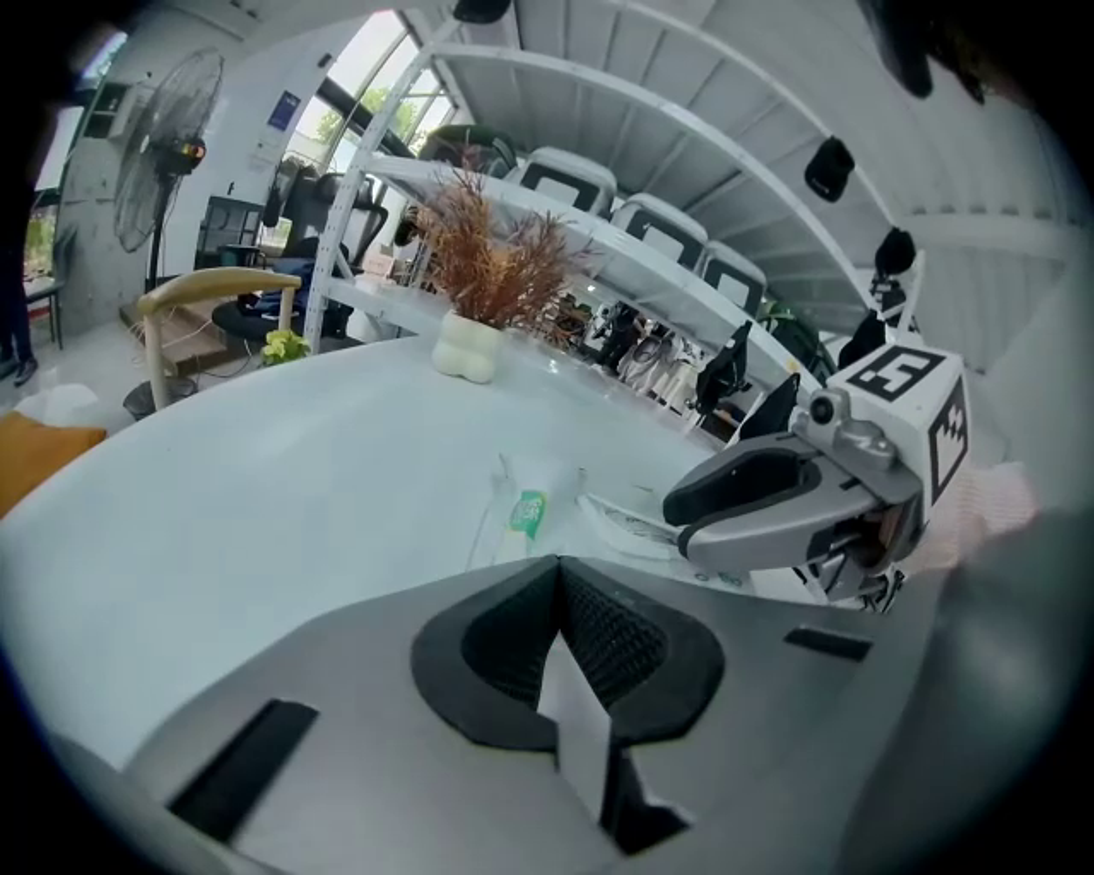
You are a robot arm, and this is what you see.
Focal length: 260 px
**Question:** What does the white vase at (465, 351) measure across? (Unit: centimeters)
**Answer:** I'd say 8.0 centimeters.

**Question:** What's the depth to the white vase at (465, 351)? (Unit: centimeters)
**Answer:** About 32.0 centimeters from the camera.

